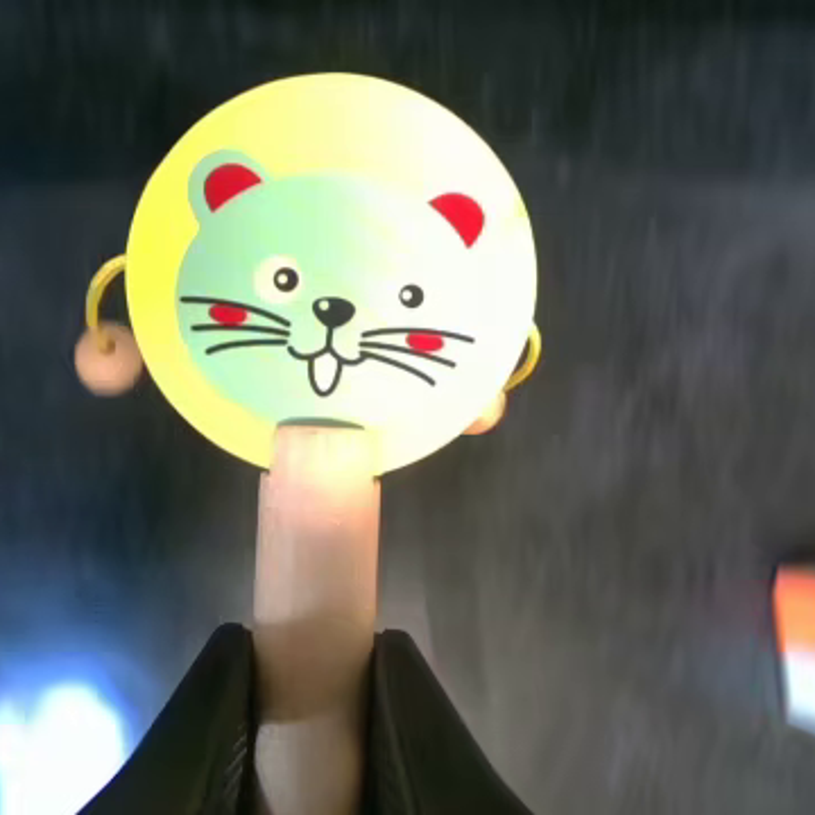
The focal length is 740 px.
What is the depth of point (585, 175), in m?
0.27
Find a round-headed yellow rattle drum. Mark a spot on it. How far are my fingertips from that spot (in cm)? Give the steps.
Where the fingertips would meet: at (313, 642), depth: about 9.9 cm
Round-headed yellow rattle drum: at (327, 268), depth: about 8.2 cm
Ahead = object depth - fingertip depth = 8.2 - 9.9 = -1.7 cm
Right of the fingertips: about 0.1 cm
Down from the fingertips: about -4.7 cm
Straight-line distance = sqrt(ahead^2 + right^2 + down^2) = sqrt((-1.7)^2 + 0.1^2 + (-4.7)^2) = 5.0 cm
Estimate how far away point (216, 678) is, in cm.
8.2
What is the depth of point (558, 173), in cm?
26.9
